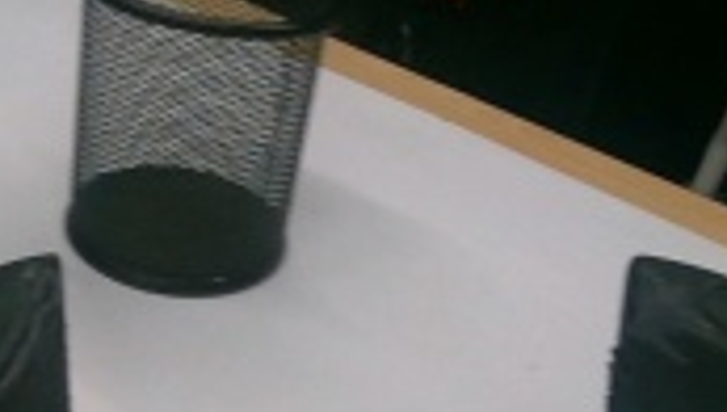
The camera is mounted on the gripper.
Which of the surface at <455, 245> and the surface at <485, 48> is at the front, depth-wise?
the surface at <455, 245>

How far into the scene is the surface at <27, 124>, counting from the camera? A rough figure will do.
~39 cm

What's the range from the camera to the surface at <418, 397>? A rough figure will do.
~29 cm

Which has the lower depth value, the surface at <712, 178> or the surface at <682, 241>?
the surface at <682, 241>

Distance of the surface at <380, 334> from the lens? A rough figure will do.
~31 cm

